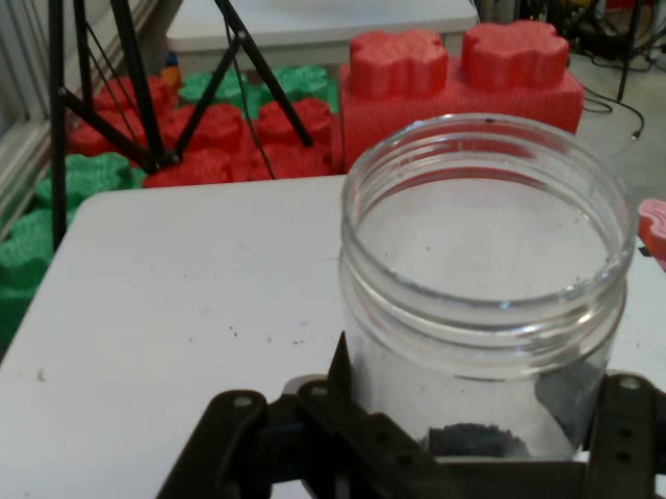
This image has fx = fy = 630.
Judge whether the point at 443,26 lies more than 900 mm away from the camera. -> yes
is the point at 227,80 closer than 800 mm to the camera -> no
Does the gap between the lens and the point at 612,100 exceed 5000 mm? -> no
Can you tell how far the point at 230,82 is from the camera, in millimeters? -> 1185 mm
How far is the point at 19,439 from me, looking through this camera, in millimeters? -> 483 mm
